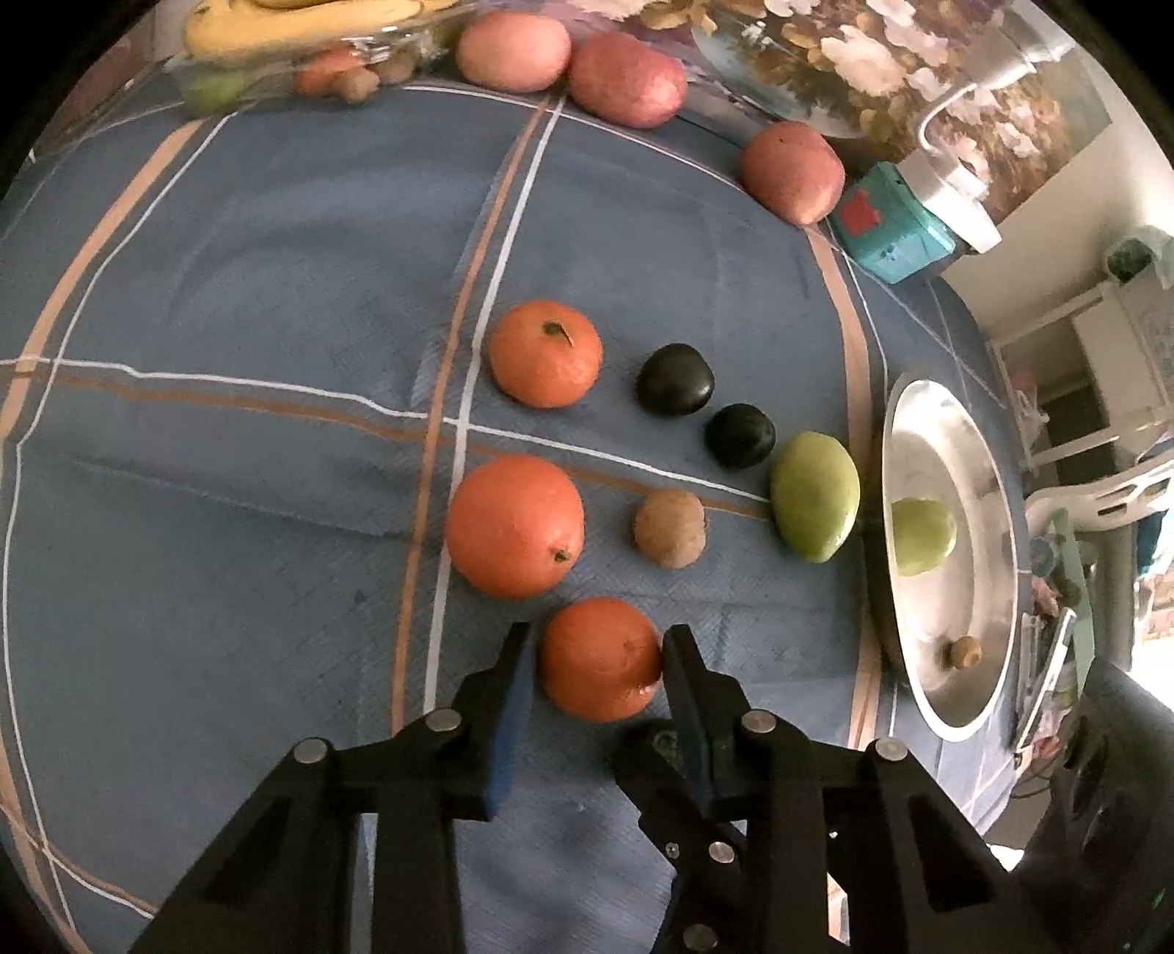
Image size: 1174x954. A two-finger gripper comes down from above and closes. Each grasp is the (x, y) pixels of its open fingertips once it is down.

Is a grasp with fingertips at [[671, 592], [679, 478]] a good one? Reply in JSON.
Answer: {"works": true}

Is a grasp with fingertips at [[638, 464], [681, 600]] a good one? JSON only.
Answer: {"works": true}

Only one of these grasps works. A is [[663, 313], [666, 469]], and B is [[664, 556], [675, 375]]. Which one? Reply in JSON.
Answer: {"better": "A", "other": "finger_hits_object"}

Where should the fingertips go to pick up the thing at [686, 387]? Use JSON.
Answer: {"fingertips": [[656, 333], [682, 441]]}

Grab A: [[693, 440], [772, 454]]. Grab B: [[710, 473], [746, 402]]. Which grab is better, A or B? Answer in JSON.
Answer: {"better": "B", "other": "blocked"}

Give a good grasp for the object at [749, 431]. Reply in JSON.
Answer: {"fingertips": [[707, 507], [753, 383]]}

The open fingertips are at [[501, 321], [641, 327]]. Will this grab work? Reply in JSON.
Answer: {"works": false, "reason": "slips"}

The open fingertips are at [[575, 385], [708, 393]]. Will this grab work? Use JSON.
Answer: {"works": false, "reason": "finger_hits_object"}

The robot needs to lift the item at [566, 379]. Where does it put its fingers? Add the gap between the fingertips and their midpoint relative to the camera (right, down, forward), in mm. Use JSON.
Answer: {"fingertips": [[461, 327], [613, 405]], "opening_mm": 58, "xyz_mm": [-19, -50, 143]}

